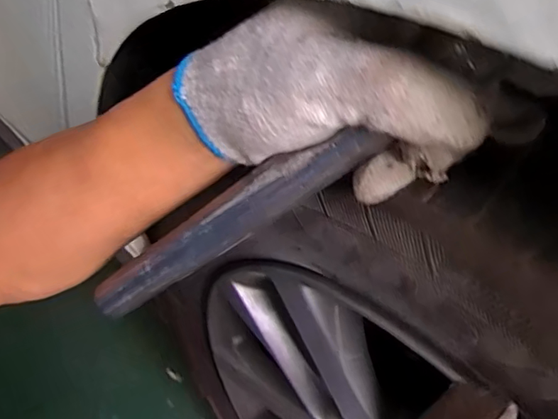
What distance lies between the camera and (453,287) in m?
0.220

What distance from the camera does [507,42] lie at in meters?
0.131

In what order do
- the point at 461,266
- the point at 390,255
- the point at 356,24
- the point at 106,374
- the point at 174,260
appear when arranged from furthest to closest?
the point at 106,374, the point at 174,260, the point at 390,255, the point at 461,266, the point at 356,24

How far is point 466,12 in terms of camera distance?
0.137m

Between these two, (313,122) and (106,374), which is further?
(106,374)

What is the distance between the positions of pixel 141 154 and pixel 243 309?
19.9 centimetres

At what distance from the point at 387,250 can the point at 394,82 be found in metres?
0.093

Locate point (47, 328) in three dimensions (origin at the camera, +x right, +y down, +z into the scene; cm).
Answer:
(-40.0, 20.6, 90.4)

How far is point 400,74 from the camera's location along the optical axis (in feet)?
0.562

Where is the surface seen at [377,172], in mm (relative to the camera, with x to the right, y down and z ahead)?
(40, -15, 214)

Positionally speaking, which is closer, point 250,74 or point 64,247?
point 250,74

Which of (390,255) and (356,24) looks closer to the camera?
(356,24)

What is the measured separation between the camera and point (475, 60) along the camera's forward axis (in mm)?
184

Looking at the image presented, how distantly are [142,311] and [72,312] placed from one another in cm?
12.5

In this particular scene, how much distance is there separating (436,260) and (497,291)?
1.10 inches

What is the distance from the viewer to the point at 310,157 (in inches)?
8.93

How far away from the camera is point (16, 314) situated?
90.2 cm

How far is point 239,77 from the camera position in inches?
7.90

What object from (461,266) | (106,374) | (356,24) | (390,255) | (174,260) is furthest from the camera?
(106,374)

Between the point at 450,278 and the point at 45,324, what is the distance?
0.851m

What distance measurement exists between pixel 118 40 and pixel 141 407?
2.262 feet

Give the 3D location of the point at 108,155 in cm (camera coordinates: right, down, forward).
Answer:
(-8.9, -2.8, 27.2)

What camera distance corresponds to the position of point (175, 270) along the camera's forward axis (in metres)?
0.286
